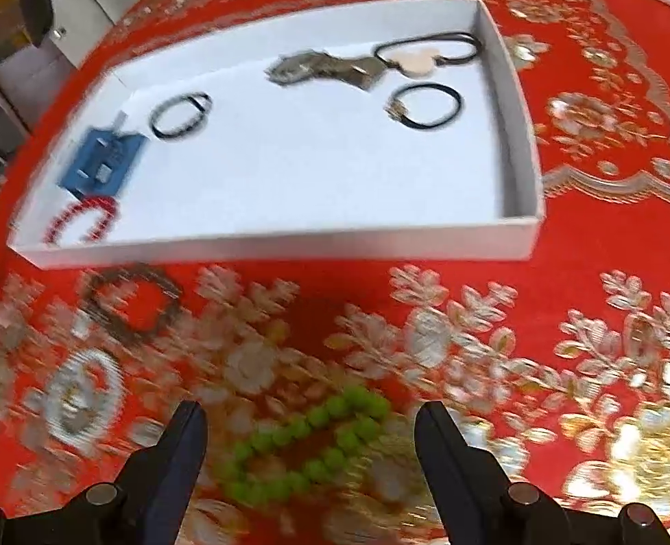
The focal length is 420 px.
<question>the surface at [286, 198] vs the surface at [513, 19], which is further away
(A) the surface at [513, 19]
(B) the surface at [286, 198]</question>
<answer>(A)</answer>
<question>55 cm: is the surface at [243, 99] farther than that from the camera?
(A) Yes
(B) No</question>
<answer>(B)</answer>
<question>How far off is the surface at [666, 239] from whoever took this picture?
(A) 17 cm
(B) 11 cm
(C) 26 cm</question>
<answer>(A)</answer>
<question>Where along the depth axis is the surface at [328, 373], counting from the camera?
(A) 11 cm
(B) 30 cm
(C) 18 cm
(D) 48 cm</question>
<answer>(C)</answer>
